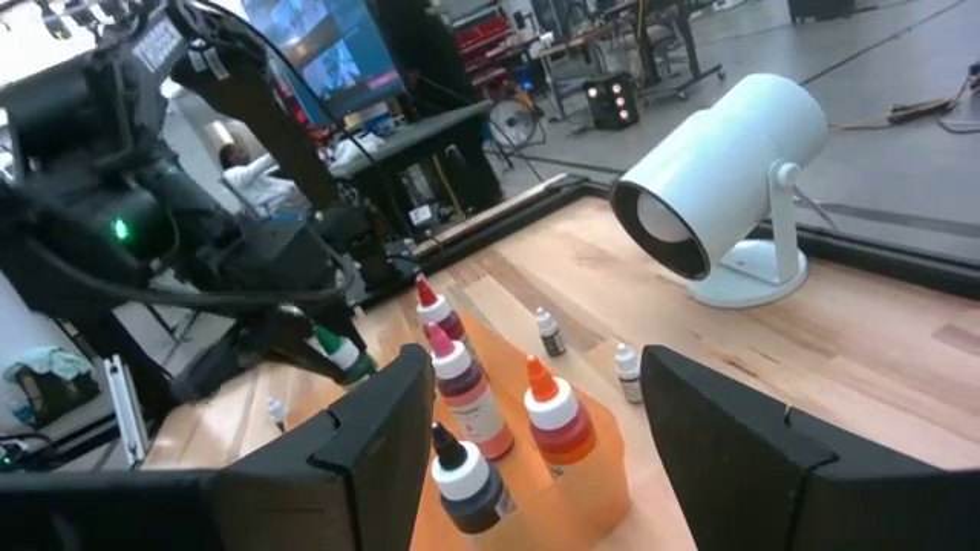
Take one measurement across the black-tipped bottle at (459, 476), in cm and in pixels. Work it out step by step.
Actual size ≈ 2.7 cm
Opposite edges: (439, 487), (487, 463)
Apparent size = √((487 - 439)² + (487 - 463)²) = 54 px
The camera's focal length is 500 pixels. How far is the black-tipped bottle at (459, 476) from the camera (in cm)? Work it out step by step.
Depth = focal length × actual size / apparent size = 500 × 2.7 / 54 = 25.0 cm
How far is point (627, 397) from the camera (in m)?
0.387
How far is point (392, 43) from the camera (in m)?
1.135
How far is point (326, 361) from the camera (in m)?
0.395
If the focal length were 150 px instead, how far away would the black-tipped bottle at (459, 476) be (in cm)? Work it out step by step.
Depth = focal length × actual size / apparent size = 150 × 2.7 / 54 = 7.5 cm
